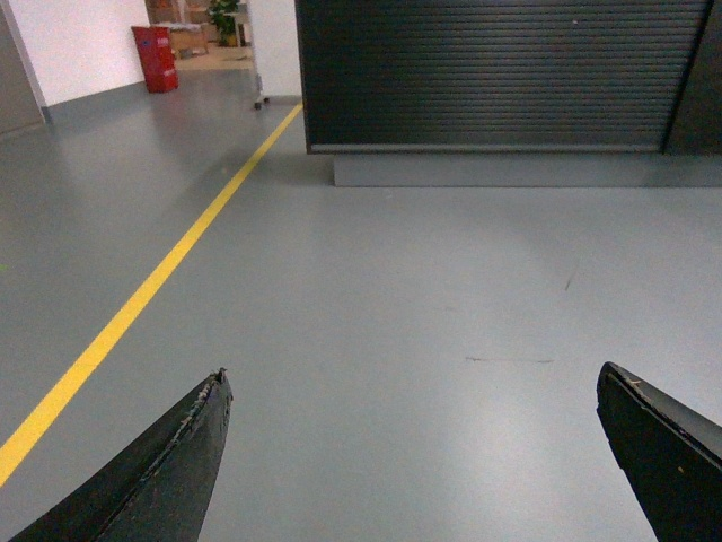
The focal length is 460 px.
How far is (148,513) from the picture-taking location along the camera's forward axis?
0.07 meters

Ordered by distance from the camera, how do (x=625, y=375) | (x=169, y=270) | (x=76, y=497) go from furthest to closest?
(x=169, y=270) → (x=625, y=375) → (x=76, y=497)

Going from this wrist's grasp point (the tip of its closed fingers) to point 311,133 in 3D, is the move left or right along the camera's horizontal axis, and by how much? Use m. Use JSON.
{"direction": "left", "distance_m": 0.221}

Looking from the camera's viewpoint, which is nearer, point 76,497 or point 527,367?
point 76,497

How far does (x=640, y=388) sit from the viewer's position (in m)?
0.09

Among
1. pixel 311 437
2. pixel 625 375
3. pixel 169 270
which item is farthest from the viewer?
pixel 169 270

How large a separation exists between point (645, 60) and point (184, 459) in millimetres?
1842

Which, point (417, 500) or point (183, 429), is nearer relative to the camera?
point (183, 429)

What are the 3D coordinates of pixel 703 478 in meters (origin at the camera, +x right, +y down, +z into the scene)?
(0.052, 0.031, 0.071)

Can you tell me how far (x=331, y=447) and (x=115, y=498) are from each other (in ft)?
2.58

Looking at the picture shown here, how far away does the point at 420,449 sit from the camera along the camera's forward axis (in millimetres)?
798

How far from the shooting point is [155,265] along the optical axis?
4.548ft

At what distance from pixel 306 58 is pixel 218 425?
64.52 inches

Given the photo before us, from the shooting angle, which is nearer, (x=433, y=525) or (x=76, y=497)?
(x=76, y=497)

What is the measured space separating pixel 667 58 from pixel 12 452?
2.02 metres

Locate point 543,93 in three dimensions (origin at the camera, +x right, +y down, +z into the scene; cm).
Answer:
(58.8, -64.2, 154.2)

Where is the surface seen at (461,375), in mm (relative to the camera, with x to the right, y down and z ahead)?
(194, 202, 968)

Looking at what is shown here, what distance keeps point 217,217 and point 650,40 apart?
158.0 cm

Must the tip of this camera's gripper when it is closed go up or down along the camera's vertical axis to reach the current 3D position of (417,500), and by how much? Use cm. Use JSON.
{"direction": "down", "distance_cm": 32.5}

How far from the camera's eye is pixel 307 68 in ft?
5.04

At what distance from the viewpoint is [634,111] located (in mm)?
1557

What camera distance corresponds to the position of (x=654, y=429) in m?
0.08

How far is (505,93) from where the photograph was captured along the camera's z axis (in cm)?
154.7

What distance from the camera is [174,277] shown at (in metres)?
1.33

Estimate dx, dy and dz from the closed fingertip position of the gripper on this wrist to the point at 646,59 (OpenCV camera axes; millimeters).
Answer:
(894, -748, 1373)

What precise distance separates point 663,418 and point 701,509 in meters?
0.01

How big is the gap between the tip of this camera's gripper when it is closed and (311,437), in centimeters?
78.3
